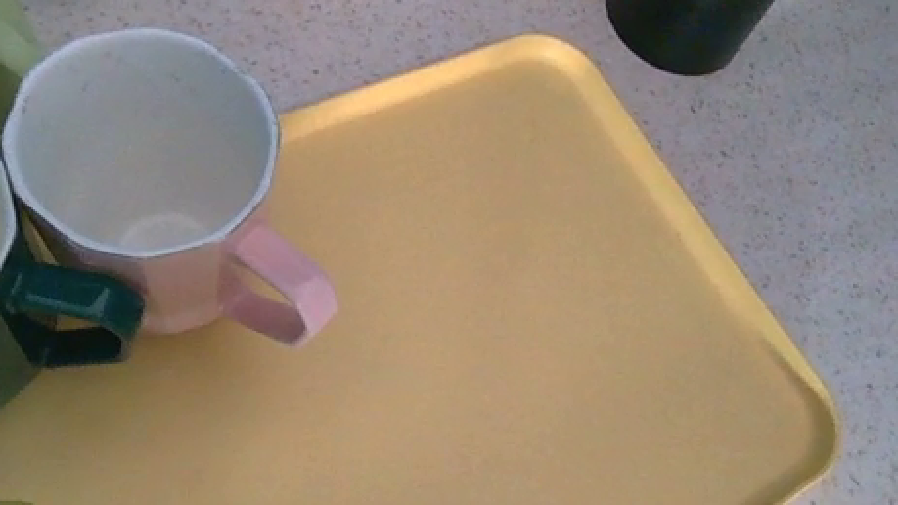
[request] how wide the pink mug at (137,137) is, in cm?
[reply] 7
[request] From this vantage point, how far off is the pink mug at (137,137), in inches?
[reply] 11
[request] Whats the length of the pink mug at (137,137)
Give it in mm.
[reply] 104
